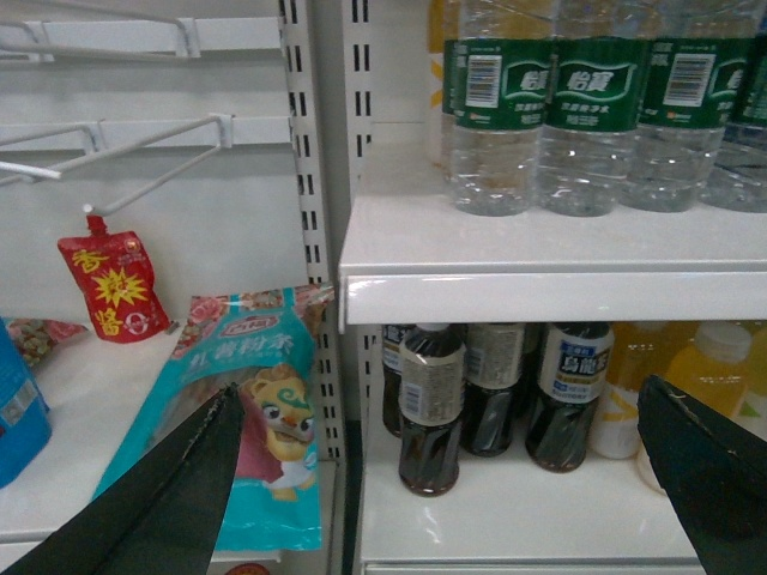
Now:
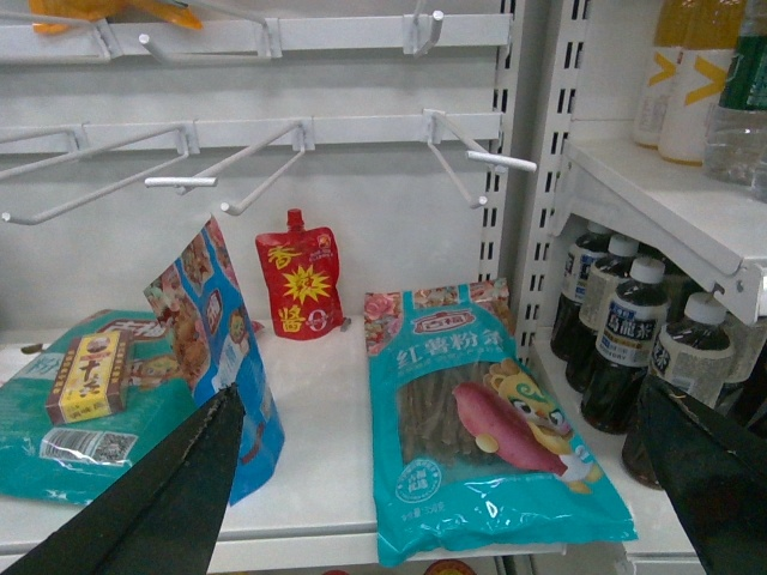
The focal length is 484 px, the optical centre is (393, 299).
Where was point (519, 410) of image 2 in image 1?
[266, 415]
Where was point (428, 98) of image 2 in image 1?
[222, 102]
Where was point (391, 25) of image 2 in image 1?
[160, 29]
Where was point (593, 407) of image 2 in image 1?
[388, 413]
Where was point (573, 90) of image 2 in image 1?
[368, 92]
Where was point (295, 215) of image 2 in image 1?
[95, 219]
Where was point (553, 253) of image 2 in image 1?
hidden
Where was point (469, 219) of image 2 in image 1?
[287, 222]
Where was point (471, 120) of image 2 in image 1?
[258, 124]
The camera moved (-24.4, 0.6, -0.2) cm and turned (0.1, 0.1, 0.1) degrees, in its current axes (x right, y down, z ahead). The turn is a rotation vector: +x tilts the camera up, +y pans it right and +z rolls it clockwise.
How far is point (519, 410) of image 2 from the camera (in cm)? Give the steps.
Match in image 1: (266, 415)
Lens distortion: small
With the camera's turn undone = (266, 415) rotated by (-0.1, -0.1, -0.1) degrees = (265, 416)
Disparity in x = 265 - 519 = -254 px
Pixels from centre = 265 - 393 = -128 px
Depth = (focal length · move right - pixels from centre · move ahead) / disparity = (484 · (-24.4) - (-128) · (-0.2)) / (-254) = (-11809.6 - 25.6) / (-254) = -11835.2 / (-254) = 46.6 cm
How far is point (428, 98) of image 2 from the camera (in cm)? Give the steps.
Match in image 1: (222, 102)
Lens distortion: small
With the camera's turn undone = (222, 102) rotated by (-0.1, -0.1, -0.1) degrees = (221, 103)
Disparity in x = 221 - 428 = -207 px
Pixels from centre = 221 - 393 = -172 px
Depth = (focal length · move right - pixels from centre · move ahead) / disparity = (484 · (-24.4) - (-172) · (-0.2)) / (-207) = (-11809.6 - 34.4) / (-207) = -11844 / (-207) = 57.2 cm
